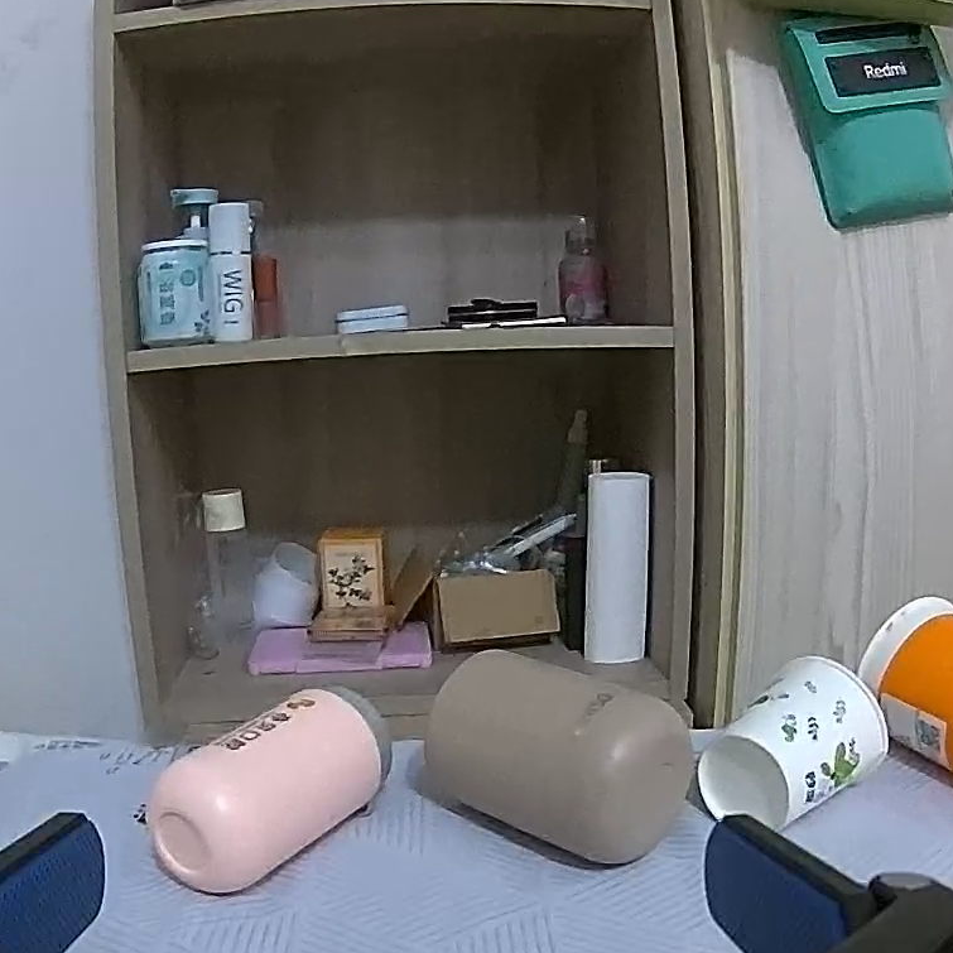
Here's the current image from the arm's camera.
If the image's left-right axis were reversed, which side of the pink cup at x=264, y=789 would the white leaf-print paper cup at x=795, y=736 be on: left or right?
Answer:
left
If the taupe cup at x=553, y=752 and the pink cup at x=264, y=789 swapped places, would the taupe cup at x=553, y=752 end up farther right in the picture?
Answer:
no
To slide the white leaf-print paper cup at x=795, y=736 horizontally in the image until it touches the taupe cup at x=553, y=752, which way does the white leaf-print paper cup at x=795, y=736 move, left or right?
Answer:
left
